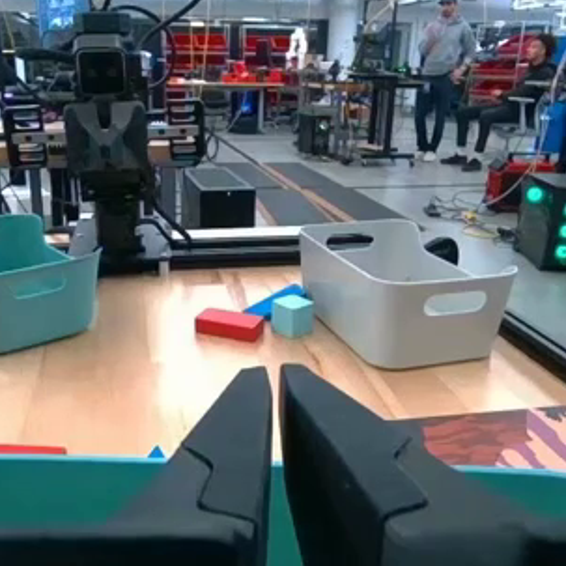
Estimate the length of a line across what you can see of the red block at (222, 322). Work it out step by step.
True span: about 6.3 cm
Opposite edges: (197, 318), (262, 330)
Span in the image = sqrt((262 - 197)^2 + (330 - 318)^2) = 66 px
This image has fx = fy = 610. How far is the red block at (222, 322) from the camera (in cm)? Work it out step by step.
Depth = focal length * true span / span in the image = 610 * 6.3 / 66 = 58.2 cm
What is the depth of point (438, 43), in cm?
490.3
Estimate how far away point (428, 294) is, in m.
0.481
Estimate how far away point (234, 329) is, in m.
0.567
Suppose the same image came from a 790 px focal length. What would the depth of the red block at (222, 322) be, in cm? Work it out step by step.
Depth = focal length * true span / span in the image = 790 * 6.3 / 66 = 75.4 cm
